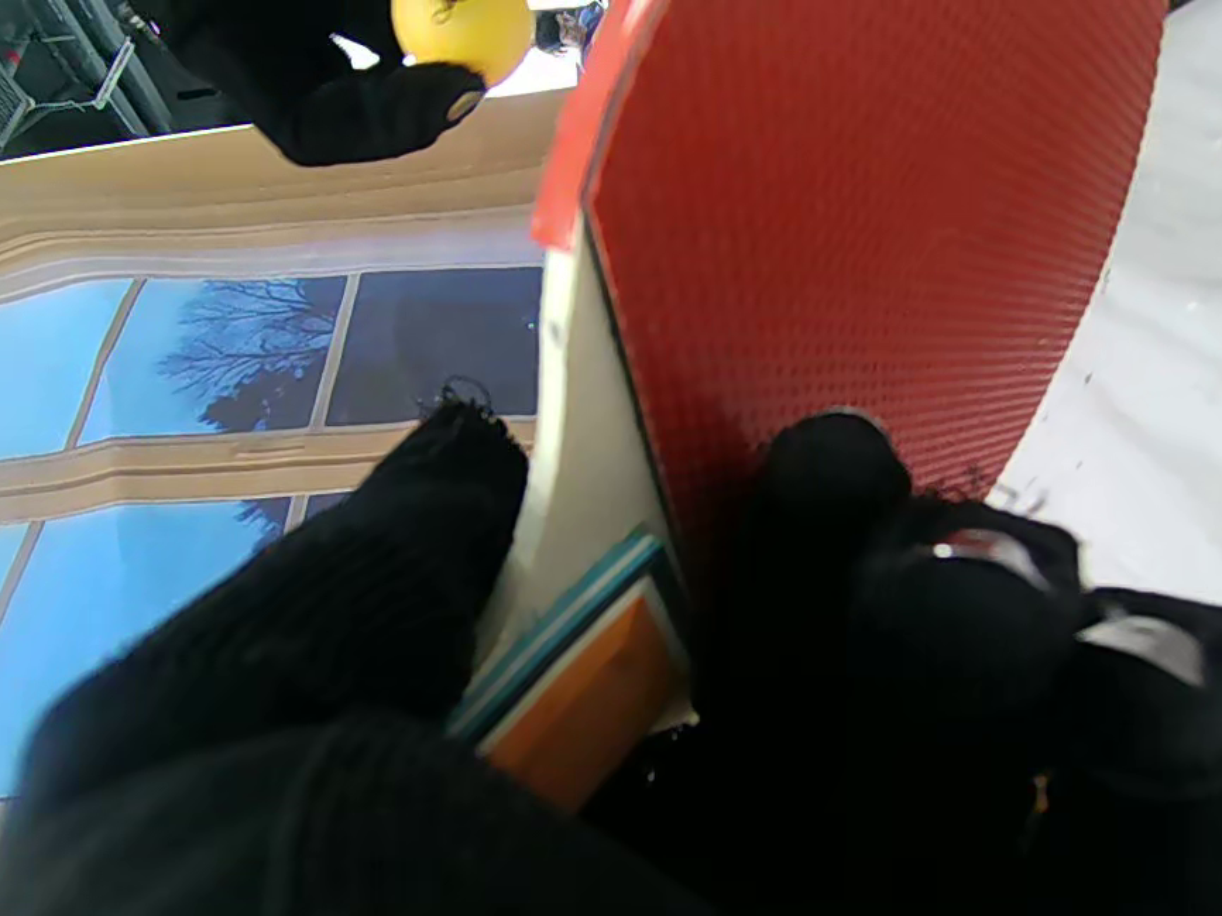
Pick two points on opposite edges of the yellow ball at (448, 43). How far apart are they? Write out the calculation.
Real size ~ 3.7 cm
Edges: (400, 43), (532, 43)
Apparent size = 532 - 400 = 132 px
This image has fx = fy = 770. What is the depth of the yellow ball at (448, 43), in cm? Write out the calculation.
Depth = focal length * real size / apparent size = 770 * 3.7 / 132 = 21.6 cm
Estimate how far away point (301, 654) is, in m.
0.06
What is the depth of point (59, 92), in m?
2.62
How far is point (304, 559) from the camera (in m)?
0.07
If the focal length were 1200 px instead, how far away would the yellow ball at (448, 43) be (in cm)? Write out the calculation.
Depth = focal length * real size / apparent size = 1200 * 3.7 / 132 = 33.6 cm
